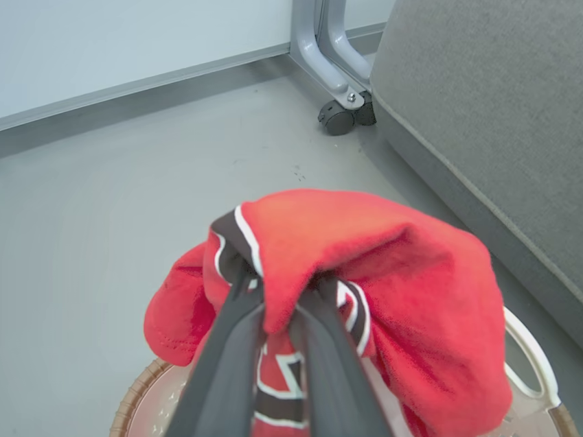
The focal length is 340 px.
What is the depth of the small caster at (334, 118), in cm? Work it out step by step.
Real span ≈ 6.5 cm
Opposite edges: (320, 110), (351, 129)
Span in pixels = sqrt((351 - 320)^2 + (129 - 110)^2) = 36 px
Distance = focal length * real span / span in pixels = 340 * 6.5 / 36 = 61.4 cm
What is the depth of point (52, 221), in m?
0.490
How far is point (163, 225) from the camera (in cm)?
49.3
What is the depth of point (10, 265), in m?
0.450
